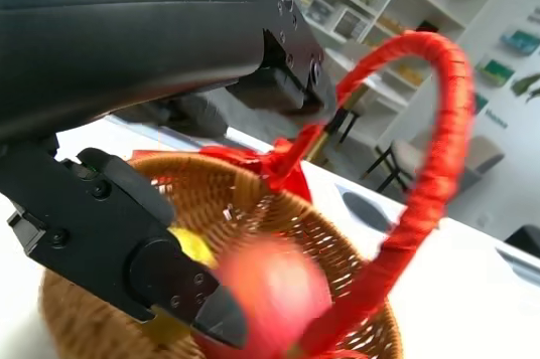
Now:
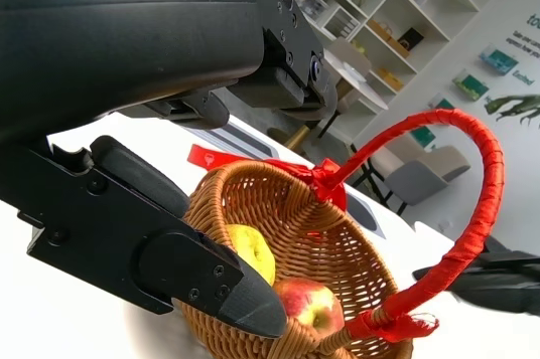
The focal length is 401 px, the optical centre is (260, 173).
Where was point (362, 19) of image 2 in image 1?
[371, 18]
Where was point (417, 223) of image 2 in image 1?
[445, 220]
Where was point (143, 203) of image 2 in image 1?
on the gripper
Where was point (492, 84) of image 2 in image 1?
[517, 66]
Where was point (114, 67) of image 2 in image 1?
on the gripper
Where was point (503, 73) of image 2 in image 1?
[528, 53]
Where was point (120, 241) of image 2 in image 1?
on the gripper
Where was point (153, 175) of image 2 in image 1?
on the gripper
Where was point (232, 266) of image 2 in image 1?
on the gripper
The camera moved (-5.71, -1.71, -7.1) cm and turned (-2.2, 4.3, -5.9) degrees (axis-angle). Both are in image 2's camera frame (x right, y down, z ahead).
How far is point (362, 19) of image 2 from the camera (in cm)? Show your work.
Match in image 1: (371, 18)
Lens distortion: small
Without the rotation = (371, 18) rotated by (2.2, -4.3, 5.9) degrees = (357, 14)
Disparity in x = 357 - 362 = -5 px, too small to triangulate
Depth by eye ~ 354.6 cm
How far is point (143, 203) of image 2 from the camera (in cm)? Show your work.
Match in image 1: it moves with the camera, so can't triangulate
Depth by eye ~ 9.3 cm
